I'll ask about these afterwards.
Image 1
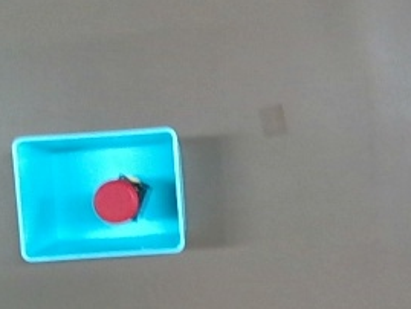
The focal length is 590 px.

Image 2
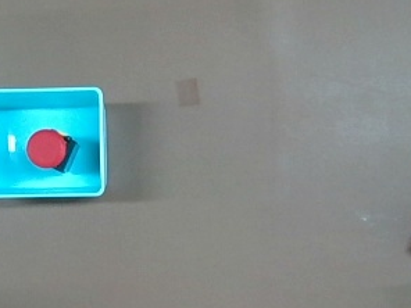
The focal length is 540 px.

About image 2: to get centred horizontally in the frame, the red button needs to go right.
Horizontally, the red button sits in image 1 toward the left.
